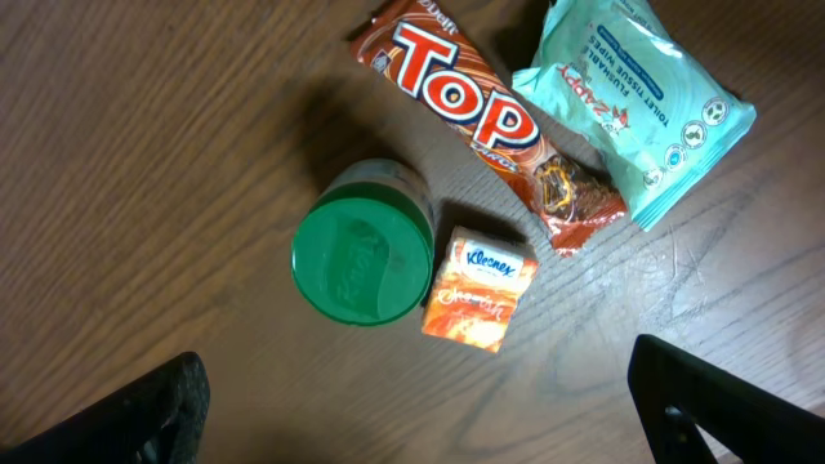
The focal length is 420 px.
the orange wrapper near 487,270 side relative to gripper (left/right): right
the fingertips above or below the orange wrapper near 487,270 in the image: below
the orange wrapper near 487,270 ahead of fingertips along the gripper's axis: 13.9 centimetres
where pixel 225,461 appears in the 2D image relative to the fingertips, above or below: below
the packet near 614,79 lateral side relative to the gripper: right
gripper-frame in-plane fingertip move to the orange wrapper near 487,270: right 4.5 centimetres and down 5.0 centimetres
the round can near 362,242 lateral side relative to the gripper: left
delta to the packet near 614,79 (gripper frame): right 9.7 centimetres, up 5.4 centimetres and forward 13.8 centimetres
